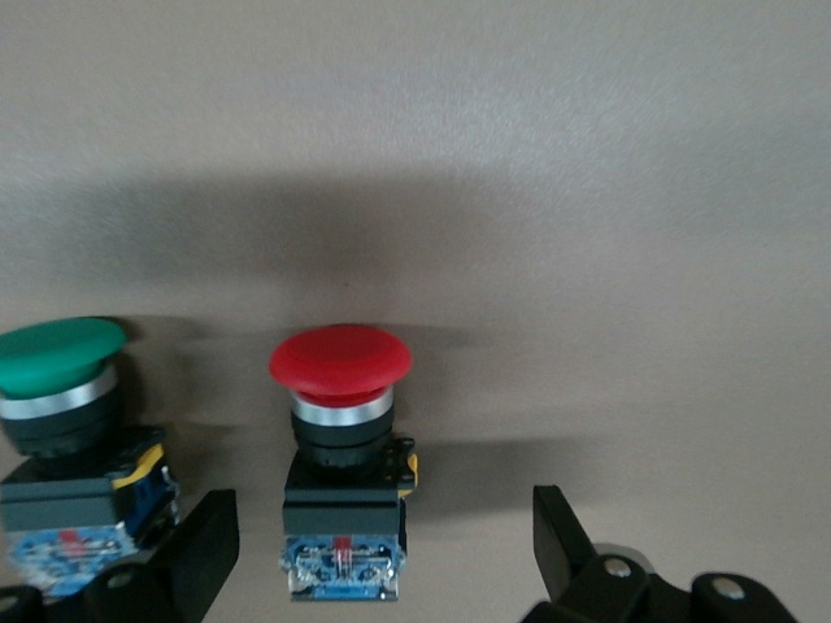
gripper-frame vertical shift to the green button at x=47, y=357 = up: 5.1 cm
the green button at x=47, y=357 horizontal offset from tool tip = left: 9.0 cm
the green button at x=47, y=357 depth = 13.4 cm
L/R offset to the red button at x=342, y=364 = left: 1.0 cm
